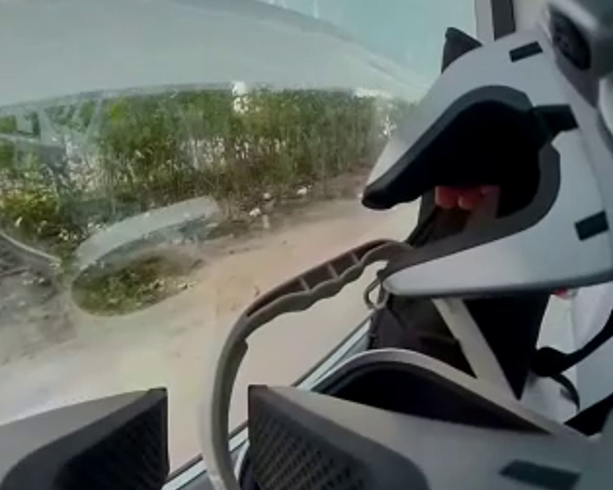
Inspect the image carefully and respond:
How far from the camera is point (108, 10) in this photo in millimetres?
83

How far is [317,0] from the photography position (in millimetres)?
185

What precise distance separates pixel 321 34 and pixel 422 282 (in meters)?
0.187

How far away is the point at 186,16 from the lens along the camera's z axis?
112 millimetres

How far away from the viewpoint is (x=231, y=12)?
0.131 meters

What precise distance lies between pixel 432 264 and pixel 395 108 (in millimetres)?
289

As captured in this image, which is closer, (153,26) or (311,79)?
(153,26)

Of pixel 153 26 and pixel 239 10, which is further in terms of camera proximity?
pixel 239 10

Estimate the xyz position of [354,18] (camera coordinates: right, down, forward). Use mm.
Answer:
(53, -194, 230)

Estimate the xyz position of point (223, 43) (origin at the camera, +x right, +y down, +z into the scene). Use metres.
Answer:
(-0.037, -0.107, 0.134)

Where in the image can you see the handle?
(235, 336)

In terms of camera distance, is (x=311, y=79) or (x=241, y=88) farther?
(x=311, y=79)

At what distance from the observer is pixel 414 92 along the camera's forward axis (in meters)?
0.390

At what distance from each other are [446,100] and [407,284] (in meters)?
0.079

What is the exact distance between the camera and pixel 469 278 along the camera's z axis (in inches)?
4.17

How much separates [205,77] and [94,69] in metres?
0.057

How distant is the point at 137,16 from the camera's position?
3.68 inches

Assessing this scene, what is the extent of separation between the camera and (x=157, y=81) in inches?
4.35
